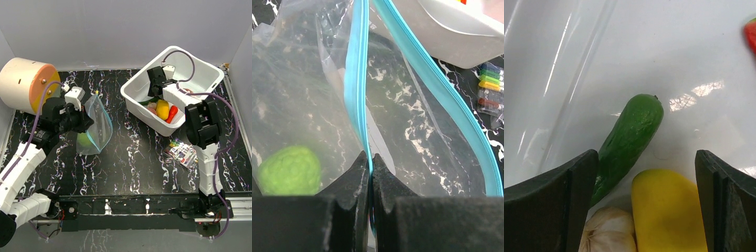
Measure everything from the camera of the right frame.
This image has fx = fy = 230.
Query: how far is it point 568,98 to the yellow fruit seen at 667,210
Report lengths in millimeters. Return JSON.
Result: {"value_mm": 111}
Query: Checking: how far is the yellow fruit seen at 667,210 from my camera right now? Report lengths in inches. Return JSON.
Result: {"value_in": 5.4}
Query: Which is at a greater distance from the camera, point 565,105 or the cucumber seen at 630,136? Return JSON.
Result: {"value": "point 565,105"}
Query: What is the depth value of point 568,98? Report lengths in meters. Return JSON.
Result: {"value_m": 0.183}
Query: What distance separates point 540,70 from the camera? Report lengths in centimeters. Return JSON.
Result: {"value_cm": 18.3}
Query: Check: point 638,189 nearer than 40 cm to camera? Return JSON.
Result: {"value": true}
